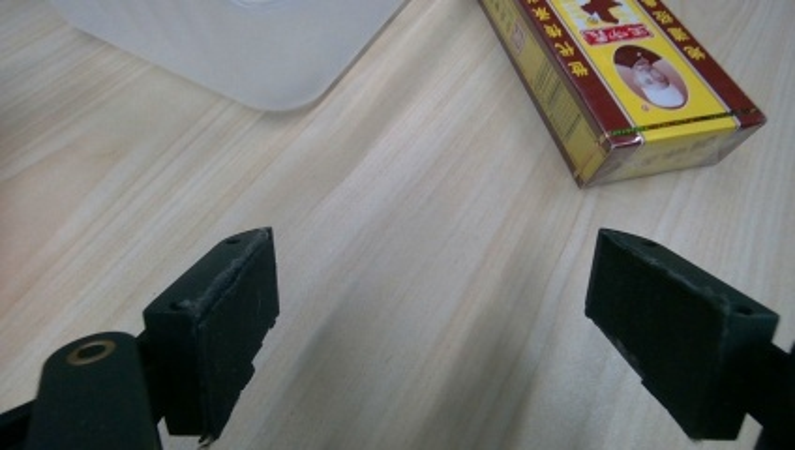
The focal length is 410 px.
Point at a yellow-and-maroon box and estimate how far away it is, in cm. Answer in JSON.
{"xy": [647, 111], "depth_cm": 13.4}
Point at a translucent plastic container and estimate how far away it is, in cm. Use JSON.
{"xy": [267, 51], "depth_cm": 12.5}
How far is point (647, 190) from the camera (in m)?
0.150
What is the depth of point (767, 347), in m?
0.062
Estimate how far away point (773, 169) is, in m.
0.156
